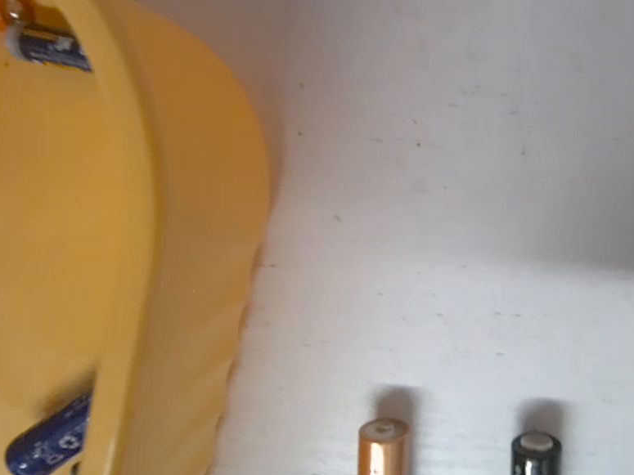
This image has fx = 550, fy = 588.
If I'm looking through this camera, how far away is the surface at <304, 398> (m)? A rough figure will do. approx. 0.17 m
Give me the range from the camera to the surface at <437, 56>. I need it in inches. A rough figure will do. approx. 6 in
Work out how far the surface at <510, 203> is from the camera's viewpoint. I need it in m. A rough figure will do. approx. 0.14 m
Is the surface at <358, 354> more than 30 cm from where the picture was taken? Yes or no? no
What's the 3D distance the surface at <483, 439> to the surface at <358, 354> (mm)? approx. 41 mm
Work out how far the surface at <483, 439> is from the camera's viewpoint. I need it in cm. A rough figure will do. approx. 15 cm
